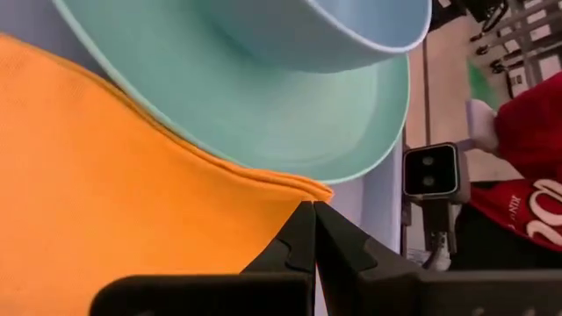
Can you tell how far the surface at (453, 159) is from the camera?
246 millimetres
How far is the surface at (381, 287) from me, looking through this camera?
47 millimetres
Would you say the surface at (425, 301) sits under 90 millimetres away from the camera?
yes
